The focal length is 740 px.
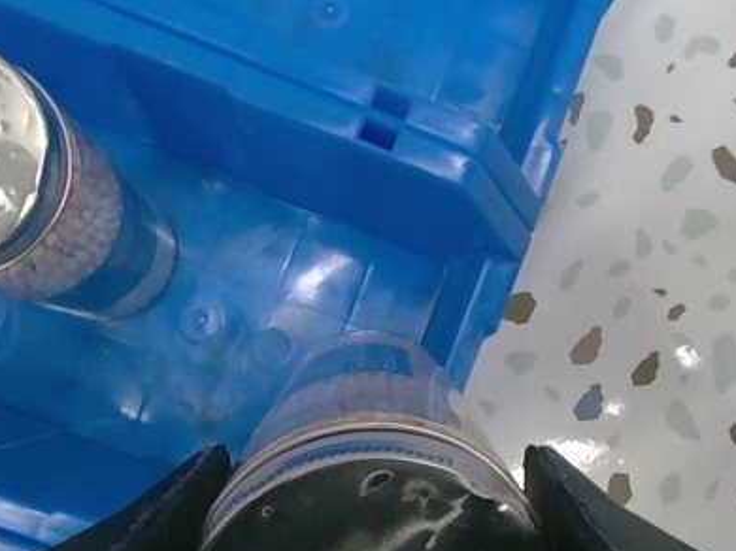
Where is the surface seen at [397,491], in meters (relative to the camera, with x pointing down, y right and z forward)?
(0.031, 0.004, 0.102)

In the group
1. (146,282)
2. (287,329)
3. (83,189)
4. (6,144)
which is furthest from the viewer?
(287,329)

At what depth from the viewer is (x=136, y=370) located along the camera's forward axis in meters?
0.323

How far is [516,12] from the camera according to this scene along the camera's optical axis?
35.3 centimetres

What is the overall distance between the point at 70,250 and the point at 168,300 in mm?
112

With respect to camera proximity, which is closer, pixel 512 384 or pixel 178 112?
pixel 178 112

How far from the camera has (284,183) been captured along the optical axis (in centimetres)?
30.8

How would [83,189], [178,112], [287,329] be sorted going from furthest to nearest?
[287,329], [178,112], [83,189]

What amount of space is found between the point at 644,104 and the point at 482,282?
0.144m

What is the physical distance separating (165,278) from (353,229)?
0.084m

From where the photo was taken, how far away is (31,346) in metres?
0.322

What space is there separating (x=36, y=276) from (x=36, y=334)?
0.125 meters

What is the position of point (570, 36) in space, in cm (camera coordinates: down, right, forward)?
(-9.6, 8.2, 29.7)

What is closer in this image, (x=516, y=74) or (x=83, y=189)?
(x=83, y=189)

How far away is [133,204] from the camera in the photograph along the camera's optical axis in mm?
256

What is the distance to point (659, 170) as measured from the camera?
35.0cm

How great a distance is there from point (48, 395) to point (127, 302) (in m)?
0.064

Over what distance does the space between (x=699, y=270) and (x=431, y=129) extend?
7.31 inches

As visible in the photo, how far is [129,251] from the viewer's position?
0.845ft

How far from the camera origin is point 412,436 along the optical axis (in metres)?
0.115

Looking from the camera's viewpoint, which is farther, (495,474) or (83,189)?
(83,189)

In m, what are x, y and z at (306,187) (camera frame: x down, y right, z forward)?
(-0.035, -0.024, 0.301)

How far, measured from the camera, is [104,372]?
32.2 cm
